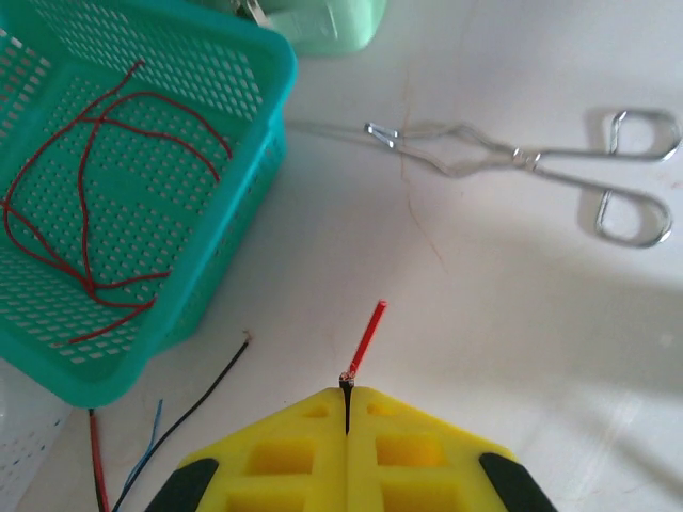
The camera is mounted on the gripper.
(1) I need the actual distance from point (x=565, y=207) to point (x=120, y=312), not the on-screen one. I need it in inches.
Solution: About 14.6 in.
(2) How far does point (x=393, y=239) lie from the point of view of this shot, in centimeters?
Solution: About 33.4 cm.
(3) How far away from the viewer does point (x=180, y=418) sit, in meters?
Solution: About 0.336 m.
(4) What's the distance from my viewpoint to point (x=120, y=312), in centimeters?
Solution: About 35.7 cm.
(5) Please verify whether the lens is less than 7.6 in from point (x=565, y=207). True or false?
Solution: False.
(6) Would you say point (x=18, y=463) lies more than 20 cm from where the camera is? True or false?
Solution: True.
